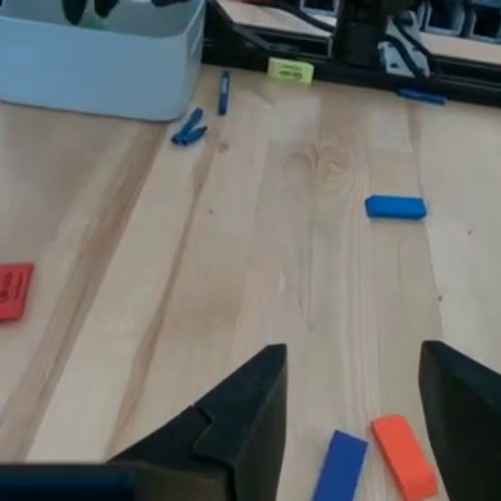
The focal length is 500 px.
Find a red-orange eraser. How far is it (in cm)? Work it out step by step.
Location: (413, 471)
Edge pixels: (386, 416), (424, 497)
Size in pixels = √((424 - 386)² + (497 - 416)²) = 89 px
Physical size ≈ 4.6 cm
Depth = focal length × physical size / size in pixels = 500 × 4.6 / 89 = 25.8 cm
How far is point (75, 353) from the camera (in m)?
0.29
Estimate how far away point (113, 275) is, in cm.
33.4
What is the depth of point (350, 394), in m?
0.30
